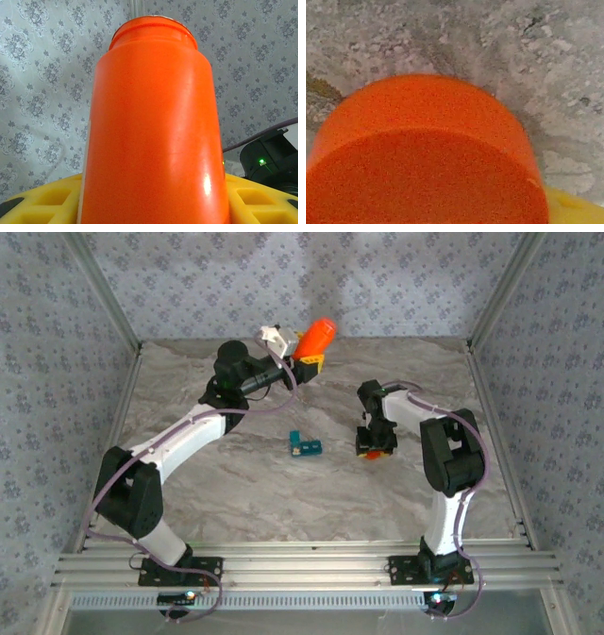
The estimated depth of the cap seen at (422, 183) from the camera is 7.1 cm.
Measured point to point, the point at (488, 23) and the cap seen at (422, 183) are 3.3 cm apart.
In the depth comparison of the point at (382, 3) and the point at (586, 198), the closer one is the point at (382, 3).
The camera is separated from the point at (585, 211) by 8.3 cm.
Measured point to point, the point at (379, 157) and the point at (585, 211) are 4.4 cm apart.
